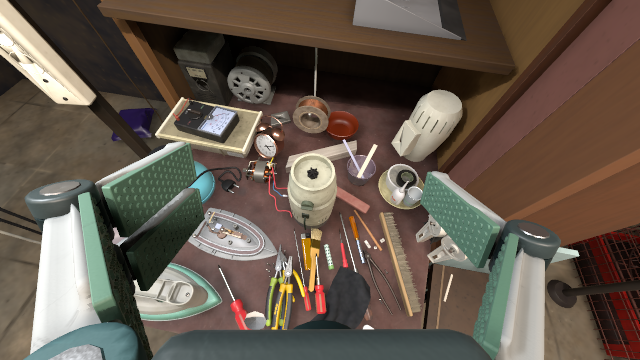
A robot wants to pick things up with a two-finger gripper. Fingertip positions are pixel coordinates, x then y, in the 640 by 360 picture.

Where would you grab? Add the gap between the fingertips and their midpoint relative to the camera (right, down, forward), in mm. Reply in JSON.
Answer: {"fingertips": [[386, 262], [408, 257]], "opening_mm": 54, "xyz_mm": [178, 183, 549]}

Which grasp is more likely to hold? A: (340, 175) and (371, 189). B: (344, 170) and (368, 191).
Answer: A

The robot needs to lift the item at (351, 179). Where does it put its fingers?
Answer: [[342, 176], [369, 187]]

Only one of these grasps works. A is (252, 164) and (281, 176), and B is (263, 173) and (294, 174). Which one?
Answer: A

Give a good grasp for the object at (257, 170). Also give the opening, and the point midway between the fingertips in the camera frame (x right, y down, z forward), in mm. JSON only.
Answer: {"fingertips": [[248, 174], [280, 174]], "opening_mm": 85, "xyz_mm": [-147, -15, 635]}

